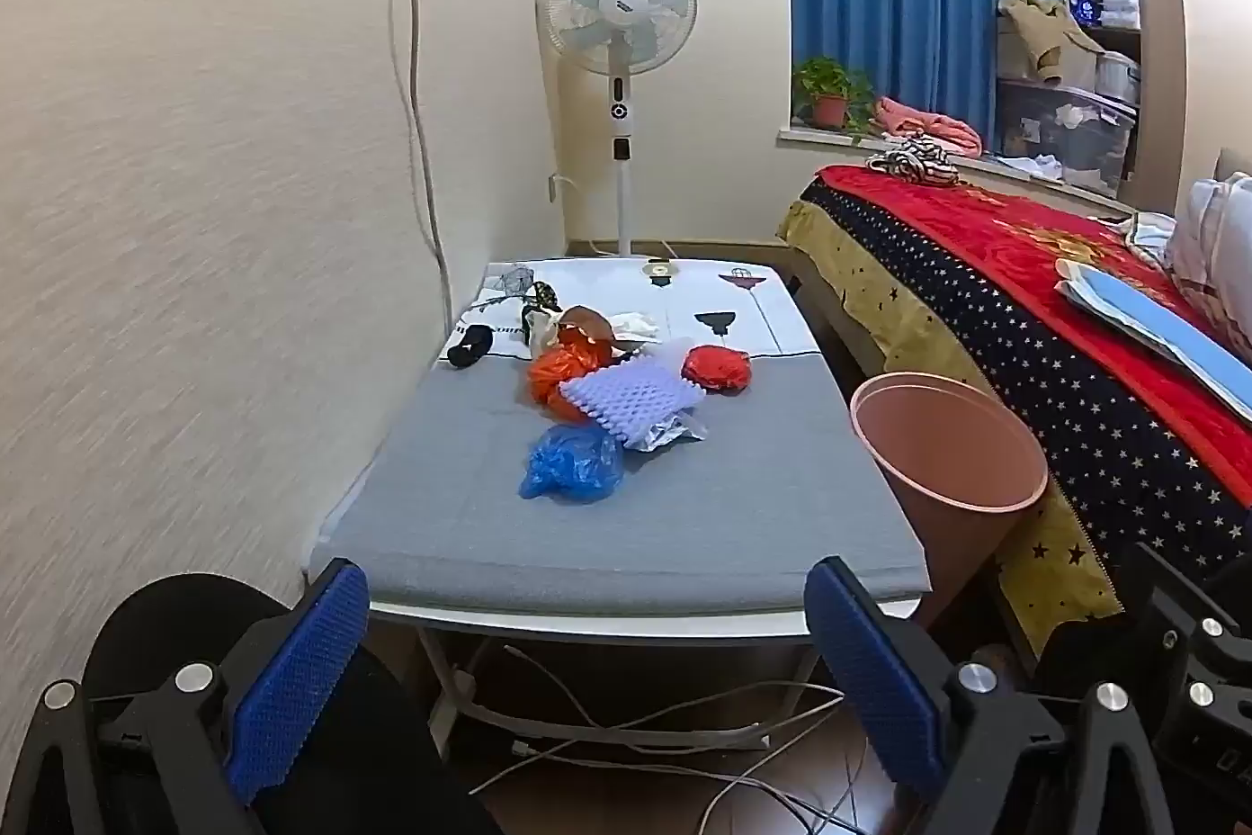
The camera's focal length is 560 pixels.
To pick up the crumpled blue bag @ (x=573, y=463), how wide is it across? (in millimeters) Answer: approximately 82 mm
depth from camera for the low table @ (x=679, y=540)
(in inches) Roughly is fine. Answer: approximately 16 in
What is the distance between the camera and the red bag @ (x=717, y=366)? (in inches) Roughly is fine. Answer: approximately 23 in
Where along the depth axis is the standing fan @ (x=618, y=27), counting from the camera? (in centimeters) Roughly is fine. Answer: approximately 124 cm
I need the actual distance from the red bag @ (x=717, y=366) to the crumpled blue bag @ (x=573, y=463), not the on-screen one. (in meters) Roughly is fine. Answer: approximately 0.23 m
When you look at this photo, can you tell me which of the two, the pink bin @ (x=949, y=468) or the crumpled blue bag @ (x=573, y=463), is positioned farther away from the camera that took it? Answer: the pink bin
